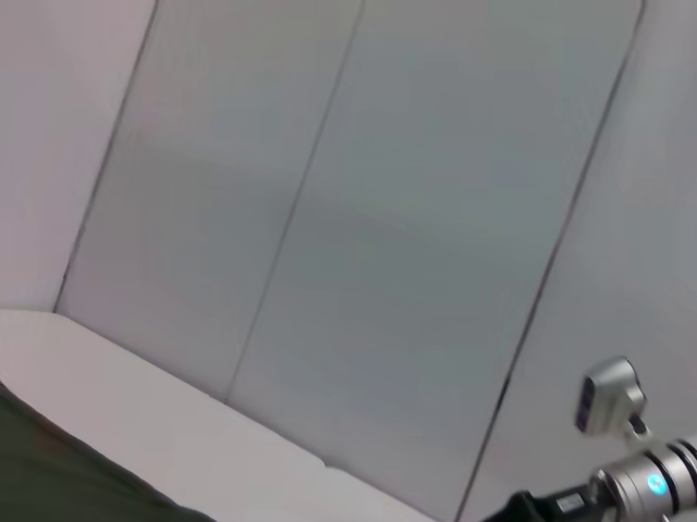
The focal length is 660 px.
- more distant of the spot at (575, 91) / the spot at (212, 370): The spot at (212, 370).
- the spot at (441, 109) ↔ the spot at (575, 91) distance: 17 centimetres.
- depth of the spot at (441, 109): 89 centimetres.
- lens-to-spot at (393, 450) distance: 87 centimetres.
- the spot at (137, 138) vs the spot at (316, 405) farther: The spot at (137, 138).
- the spot at (416, 390) depth (from camera): 86 centimetres.
- the spot at (212, 370) distance from the spot at (416, 390): 32 centimetres.
